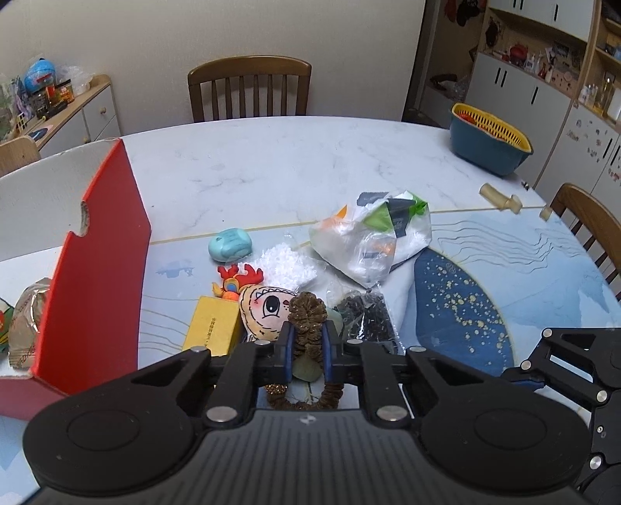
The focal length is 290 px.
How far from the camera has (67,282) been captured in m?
0.111

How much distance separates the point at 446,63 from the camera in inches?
88.18

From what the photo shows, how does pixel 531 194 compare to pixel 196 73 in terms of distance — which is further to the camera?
pixel 196 73

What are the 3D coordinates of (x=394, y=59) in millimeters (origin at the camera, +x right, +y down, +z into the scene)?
(389, -878, 1021)

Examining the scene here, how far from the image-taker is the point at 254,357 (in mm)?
92

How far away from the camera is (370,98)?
1.156m

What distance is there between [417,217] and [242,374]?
0.803 ft

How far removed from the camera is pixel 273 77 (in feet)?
3.120

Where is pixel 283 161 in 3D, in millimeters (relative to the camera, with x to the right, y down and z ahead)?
(-32, -134, 383)

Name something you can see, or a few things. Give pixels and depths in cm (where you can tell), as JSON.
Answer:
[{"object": "doll", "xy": [266, 311], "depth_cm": 18.5}, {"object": "brown hair tie", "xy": [307, 317]}, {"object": "red box", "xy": [97, 272], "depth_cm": 14.8}, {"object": "table", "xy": [272, 163], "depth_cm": 37.7}]

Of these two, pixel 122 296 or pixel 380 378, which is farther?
pixel 122 296

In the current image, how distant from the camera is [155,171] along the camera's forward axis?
357 mm

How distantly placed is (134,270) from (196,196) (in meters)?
0.134

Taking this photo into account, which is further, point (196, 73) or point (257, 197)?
point (196, 73)

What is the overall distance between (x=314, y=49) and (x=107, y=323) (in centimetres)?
118.1

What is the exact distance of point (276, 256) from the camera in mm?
246

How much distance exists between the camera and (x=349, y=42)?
3.068 ft

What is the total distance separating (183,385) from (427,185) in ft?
1.289
